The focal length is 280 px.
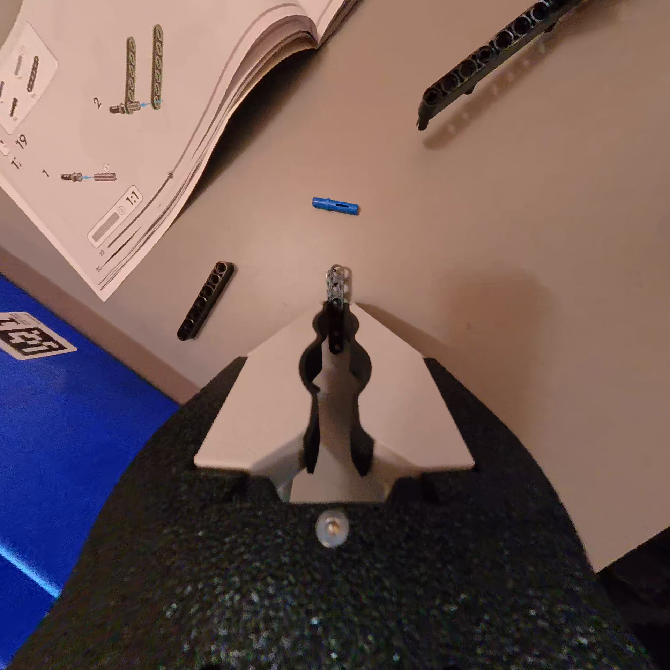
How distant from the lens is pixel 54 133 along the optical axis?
0.538 ft

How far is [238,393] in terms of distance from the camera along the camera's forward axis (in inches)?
3.24

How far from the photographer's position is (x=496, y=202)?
13.9 centimetres

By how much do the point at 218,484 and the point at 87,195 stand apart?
7.89 inches

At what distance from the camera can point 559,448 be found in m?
0.154

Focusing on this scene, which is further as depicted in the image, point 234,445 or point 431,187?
point 431,187

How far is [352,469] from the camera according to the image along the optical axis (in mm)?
176

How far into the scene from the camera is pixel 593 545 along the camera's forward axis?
0.527 ft

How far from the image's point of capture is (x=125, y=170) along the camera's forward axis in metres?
0.161

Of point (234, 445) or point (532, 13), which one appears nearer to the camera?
point (234, 445)

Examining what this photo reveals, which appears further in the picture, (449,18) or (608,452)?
(608,452)

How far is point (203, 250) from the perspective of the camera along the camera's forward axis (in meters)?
0.166

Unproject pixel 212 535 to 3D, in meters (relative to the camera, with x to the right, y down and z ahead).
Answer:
(-0.021, 0.035, 0.049)

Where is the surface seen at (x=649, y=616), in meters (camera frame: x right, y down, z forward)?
(0.184, 0.165, 0.164)

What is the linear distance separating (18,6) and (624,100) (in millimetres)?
314

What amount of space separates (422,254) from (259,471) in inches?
5.06

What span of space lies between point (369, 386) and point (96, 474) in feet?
0.397
